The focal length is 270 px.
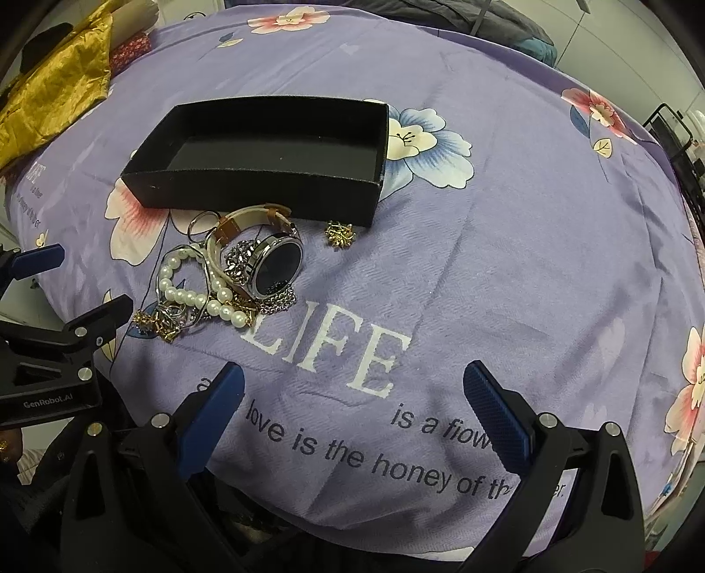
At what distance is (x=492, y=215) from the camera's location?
0.184 meters

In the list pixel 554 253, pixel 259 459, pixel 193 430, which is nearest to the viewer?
pixel 193 430

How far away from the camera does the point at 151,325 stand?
0.485 ft

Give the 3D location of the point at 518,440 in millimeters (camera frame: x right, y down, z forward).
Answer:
(51, 47, 61)

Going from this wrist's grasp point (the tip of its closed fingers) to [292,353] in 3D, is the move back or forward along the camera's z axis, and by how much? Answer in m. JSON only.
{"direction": "forward", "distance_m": 0.022}

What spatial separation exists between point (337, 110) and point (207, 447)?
228 millimetres

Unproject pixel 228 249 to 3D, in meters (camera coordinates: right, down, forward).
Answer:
(-0.086, -0.025, 0.173)

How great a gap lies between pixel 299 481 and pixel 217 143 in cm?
27.4

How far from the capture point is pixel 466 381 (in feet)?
0.351

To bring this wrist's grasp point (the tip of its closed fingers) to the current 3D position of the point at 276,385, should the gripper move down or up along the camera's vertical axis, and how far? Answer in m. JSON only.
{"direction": "down", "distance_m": 0.020}

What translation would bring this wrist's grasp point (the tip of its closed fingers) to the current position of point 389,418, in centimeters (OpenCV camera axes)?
(2.0, 3.8, 0.8)

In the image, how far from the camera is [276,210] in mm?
162

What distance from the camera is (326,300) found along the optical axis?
0.504 ft

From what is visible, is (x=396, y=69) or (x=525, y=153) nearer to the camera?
(x=525, y=153)

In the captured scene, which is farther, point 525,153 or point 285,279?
point 525,153

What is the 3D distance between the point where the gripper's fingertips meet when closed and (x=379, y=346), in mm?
25

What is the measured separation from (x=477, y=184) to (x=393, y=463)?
21.2 centimetres

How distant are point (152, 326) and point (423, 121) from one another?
11.52 inches

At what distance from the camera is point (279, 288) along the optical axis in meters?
0.159

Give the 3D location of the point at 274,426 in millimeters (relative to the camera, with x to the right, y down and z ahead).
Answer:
(-42, 77, 130)

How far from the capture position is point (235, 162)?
198 millimetres

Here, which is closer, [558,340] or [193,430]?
[193,430]

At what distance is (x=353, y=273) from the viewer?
0.160 meters

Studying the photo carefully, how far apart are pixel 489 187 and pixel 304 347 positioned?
0.621 feet

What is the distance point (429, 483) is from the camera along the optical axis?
4.70 inches

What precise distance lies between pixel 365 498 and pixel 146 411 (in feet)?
0.499

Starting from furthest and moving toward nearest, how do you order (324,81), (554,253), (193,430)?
(324,81) > (554,253) > (193,430)
